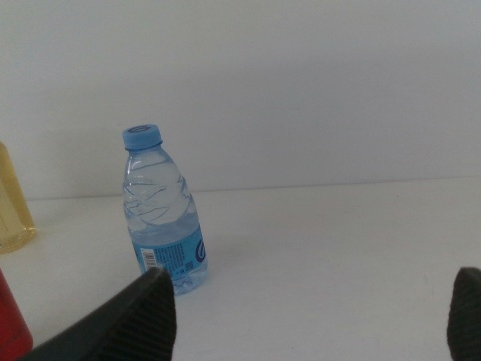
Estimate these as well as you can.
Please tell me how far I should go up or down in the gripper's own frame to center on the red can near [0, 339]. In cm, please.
16 centimeters down
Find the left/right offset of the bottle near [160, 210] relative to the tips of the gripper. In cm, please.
12 centimeters to the left
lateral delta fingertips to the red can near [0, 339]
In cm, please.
22 centimeters to the left
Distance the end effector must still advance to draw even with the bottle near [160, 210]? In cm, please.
27 centimeters
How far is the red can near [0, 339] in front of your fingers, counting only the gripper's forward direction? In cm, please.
18 centimeters
